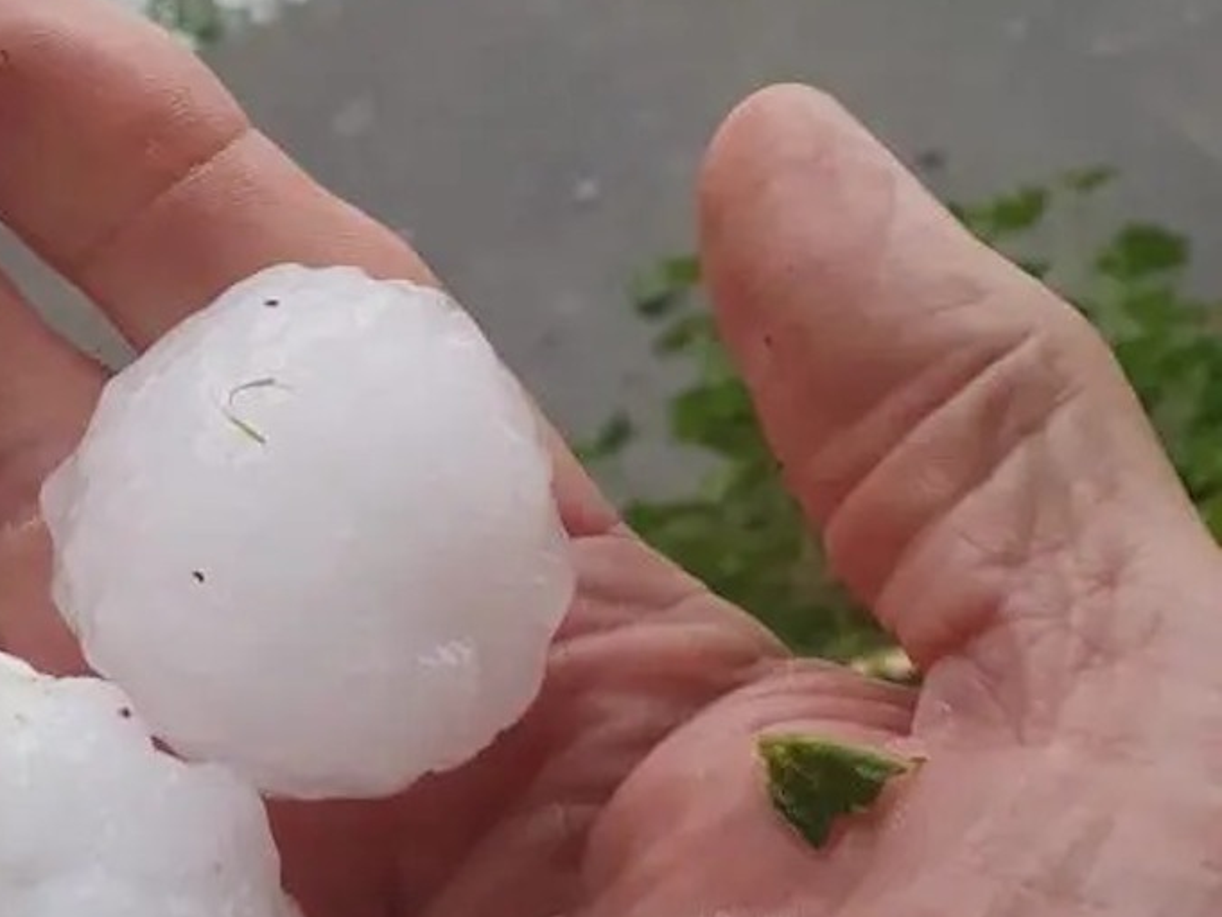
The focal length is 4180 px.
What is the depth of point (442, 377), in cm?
34.4
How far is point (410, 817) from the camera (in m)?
0.36
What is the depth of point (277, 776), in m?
0.35
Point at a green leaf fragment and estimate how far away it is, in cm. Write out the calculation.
Position in the image: (824, 783)
Edges: (767, 783), (914, 768)
Size in the image = √((914 − 767)² + (783 − 768)²) = 148 px
Actual size ≈ 1.2 cm
Distance = focal length × actual size / size in the image = 4180 × 1.2 / 148 = 33.9 cm
